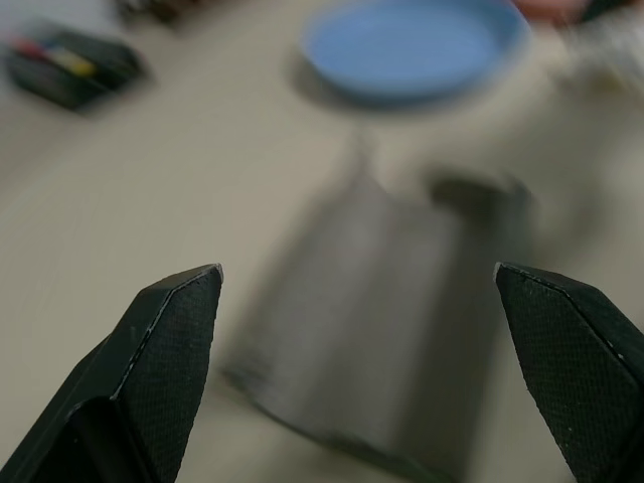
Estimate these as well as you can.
Hey, which is nearer the camera, the spot at (547, 76) or the spot at (387, 370)? Format: JSON
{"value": "spot at (387, 370)"}
What depth does the camera see the spot at (422, 330) at in cm? Format: JSON
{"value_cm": 18.2}
So how far away from us is the spot at (360, 230) in this picture in cm? Format: JSON
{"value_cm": 22.5}
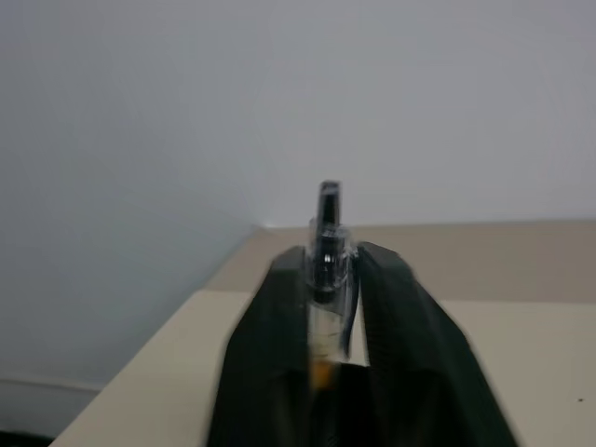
What depth does the camera see the spot at (382, 250) at in cm? Format: JSON
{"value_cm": 8.8}
So how far away from us is the spot at (340, 250) in this picture in cm? Format: JSON
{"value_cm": 9.1}
